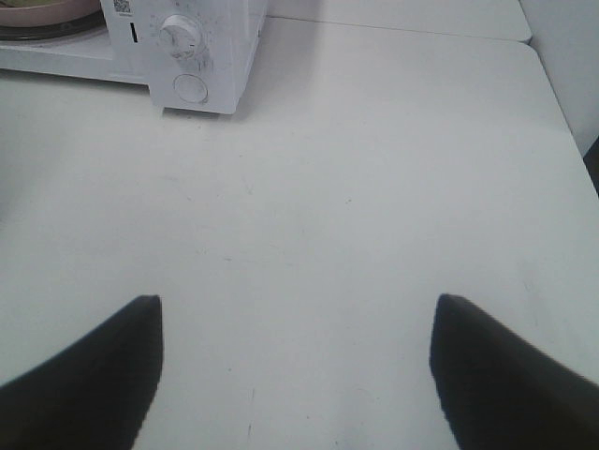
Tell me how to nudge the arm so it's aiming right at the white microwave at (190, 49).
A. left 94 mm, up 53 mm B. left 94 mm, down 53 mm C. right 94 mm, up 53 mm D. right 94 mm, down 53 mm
A
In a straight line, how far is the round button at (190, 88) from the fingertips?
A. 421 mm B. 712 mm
A
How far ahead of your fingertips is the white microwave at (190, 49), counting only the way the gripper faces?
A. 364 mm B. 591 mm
A
